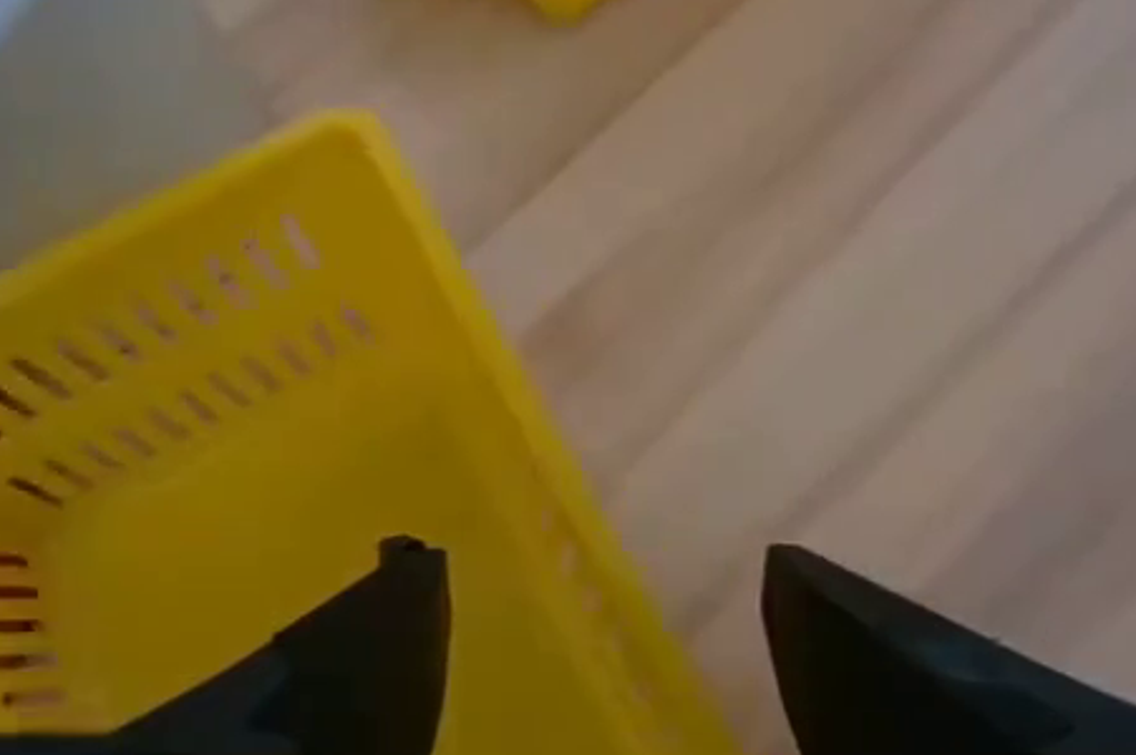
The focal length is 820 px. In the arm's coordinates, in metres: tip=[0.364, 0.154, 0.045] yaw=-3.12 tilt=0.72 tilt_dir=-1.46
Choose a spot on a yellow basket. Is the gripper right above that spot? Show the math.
Yellow basket: pixel (79, 481)
Where the gripper would land: (623, 589)
Error right in the image ≈ -0.105 m
Error up in the image ≈ 0.030 m
Image right, in the arm's axes = (cos(yaw), sin(yaw)) = (cos(-3.12), sin(-3.12)) = (-1.000, -0.022)
Image up, in the arm's axes = (-sin(yaw), cos(yaw)) = (0.022, -1.000)
Move = error right × image right + error up × image up = -0.105 × (-1.000, -0.022) + 0.030 × (0.022, -1.000) = (0.106, -0.028) m
Target = tip + move = (0.364, 0.154) + (0.106, -0.028) = (0.470, 0.126) m
Distance to move = √(0.106² + (-0.028)²) = 0.110 m
Lined up (within 0.02 m)? 0.110 ≥ 0.02, so no
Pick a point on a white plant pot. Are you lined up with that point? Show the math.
White plant pot: pixel (74, 99)
Where the gripper would land: (623, 589)
Error right in the image ≈ -0.089 m
Error up in the image ≈ 0.083 m
Image right, in the arm's axes = (cos(yaw), sin(yaw)) = (cos(-3.12), sin(-3.12)) = (-1.000, -0.022)
Image up, in the arm's axes = (-sin(yaw), cos(yaw)) = (0.022, -1.000)
Move = error right × image right + error up × image up = -0.089 × (-1.000, -0.022) + 0.083 × (0.022, -1.000) = (0.091, -0.081) m
Target = tip + move = (0.364, 0.154) + (0.091, -0.081) = (0.455, 0.073) m
Distance to move = √(0.091² + (-0.081)²) = 0.122 m
Lined up (within 0.02 m)? 0.122 ≥ 0.02, so no
